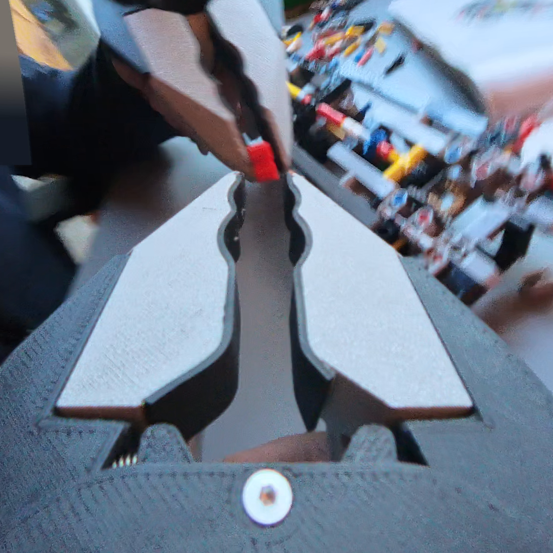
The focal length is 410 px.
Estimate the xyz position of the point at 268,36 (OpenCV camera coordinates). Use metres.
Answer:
(-0.004, -0.112, 0.174)

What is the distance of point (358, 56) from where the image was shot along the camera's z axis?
1.204 feet

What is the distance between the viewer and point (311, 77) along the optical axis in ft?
0.893

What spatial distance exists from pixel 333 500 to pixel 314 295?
4.0cm

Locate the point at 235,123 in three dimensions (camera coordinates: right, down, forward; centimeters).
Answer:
(-1.7, -6.4, 15.8)

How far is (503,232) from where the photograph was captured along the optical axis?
17.1cm

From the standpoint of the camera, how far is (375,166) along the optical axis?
0.213 metres

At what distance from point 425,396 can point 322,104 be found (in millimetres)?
221

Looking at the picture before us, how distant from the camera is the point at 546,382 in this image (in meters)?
0.162

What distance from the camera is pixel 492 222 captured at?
0.168 meters

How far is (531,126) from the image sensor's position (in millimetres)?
170

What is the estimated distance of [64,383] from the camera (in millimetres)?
69

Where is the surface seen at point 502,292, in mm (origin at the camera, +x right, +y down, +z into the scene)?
(100, 5, 186)

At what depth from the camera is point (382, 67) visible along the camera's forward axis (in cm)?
34.4
